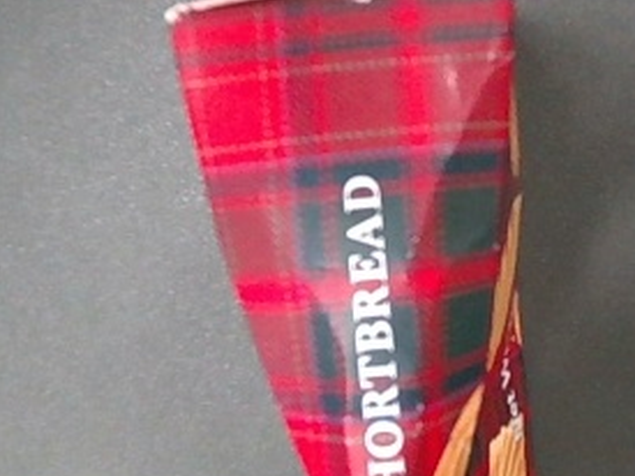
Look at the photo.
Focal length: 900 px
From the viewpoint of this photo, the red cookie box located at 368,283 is four inches away.
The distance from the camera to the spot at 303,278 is four inches.
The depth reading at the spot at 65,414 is nine inches.
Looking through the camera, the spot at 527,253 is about eight inches away.
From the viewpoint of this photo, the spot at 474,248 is four inches away.
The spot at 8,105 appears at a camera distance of nine inches.
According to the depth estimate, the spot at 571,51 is eight inches from the camera.
